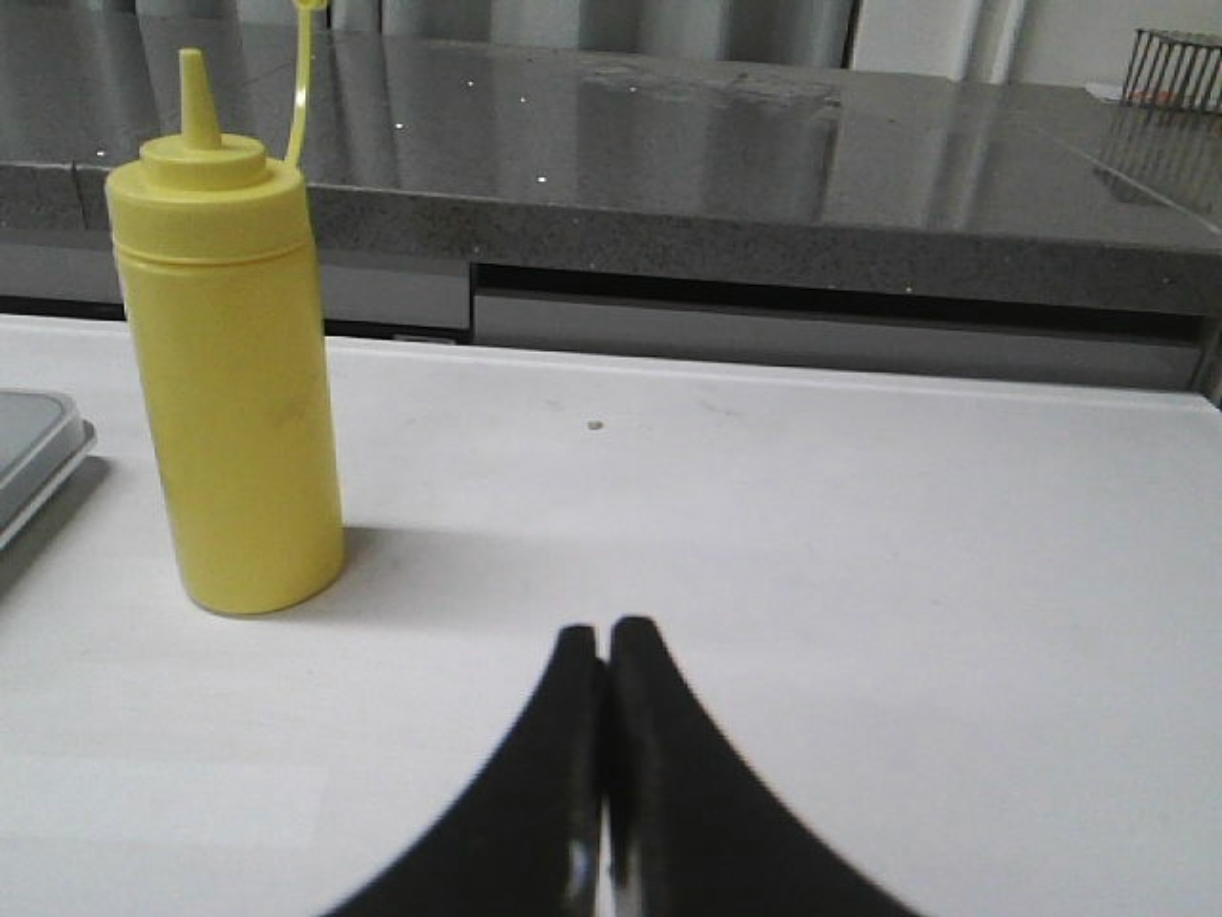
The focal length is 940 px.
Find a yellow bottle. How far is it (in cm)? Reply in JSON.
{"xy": [210, 214], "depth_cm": 28.5}
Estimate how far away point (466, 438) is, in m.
0.491
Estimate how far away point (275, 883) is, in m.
0.268
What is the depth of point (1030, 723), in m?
0.340
